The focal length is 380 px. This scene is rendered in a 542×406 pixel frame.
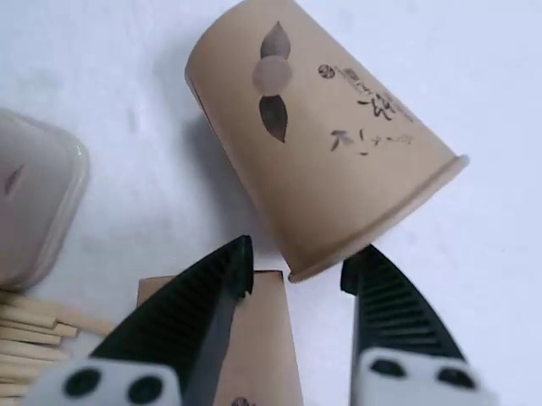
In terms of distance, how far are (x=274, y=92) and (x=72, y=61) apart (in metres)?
0.109

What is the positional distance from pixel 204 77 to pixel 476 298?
0.151 metres

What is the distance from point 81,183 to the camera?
17.0 cm

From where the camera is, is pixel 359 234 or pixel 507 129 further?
pixel 507 129

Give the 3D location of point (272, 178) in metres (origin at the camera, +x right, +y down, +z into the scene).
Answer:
(0.002, -0.005, 0.118)

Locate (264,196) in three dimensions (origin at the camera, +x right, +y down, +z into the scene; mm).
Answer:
(-1, 0, 123)

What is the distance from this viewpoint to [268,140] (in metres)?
0.118

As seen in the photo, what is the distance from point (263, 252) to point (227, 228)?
0.064 ft

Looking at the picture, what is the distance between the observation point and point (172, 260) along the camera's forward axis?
6.78 inches

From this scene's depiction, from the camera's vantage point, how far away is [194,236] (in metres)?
0.173

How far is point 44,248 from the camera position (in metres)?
0.162

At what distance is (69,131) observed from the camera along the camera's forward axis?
172mm

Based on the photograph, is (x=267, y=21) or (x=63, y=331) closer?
(x=267, y=21)

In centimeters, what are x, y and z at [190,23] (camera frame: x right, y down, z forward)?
(-3.4, -7.8, 17.4)

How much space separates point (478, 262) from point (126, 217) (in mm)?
160

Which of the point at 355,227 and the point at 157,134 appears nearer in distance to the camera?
the point at 355,227

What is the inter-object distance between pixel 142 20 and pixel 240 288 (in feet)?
0.421

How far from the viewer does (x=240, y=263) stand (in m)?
0.122

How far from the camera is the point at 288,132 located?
0.114 meters

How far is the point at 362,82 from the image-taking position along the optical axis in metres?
0.118

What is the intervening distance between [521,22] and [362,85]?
0.384 ft
